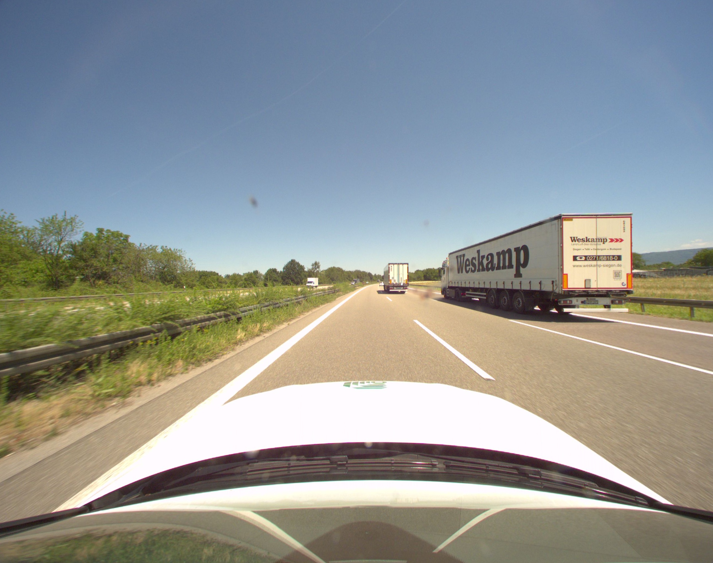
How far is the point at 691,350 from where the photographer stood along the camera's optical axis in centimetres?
574

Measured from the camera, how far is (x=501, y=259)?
14433 millimetres

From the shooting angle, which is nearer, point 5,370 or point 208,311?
point 5,370

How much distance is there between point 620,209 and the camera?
8.87 metres

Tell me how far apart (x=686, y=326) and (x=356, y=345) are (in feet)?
36.0

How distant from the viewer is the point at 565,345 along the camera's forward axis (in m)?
6.23

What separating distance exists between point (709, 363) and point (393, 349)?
5.69 m

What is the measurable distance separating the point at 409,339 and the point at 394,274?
88.7 ft

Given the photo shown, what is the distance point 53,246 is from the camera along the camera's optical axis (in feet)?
93.1

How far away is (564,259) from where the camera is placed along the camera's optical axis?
971 cm

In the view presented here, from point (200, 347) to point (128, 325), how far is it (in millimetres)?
1277

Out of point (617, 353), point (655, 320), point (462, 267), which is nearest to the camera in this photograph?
point (617, 353)

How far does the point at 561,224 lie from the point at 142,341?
12.9m

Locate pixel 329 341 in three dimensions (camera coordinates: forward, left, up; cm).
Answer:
(695, 82, -158)

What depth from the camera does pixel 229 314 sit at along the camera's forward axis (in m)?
8.46

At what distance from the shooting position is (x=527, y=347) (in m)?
6.06

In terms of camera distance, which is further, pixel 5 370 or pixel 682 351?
pixel 682 351

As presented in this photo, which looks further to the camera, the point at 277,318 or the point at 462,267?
the point at 462,267

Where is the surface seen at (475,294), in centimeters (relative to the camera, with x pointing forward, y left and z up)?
(1809, -774, -100)

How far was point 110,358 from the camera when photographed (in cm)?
469

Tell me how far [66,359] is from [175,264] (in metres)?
48.6

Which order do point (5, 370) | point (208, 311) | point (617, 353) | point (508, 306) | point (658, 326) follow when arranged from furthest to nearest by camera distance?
point (508, 306) → point (658, 326) → point (208, 311) → point (617, 353) → point (5, 370)

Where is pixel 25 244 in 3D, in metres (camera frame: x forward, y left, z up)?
(28.45, 35.79, 3.71)
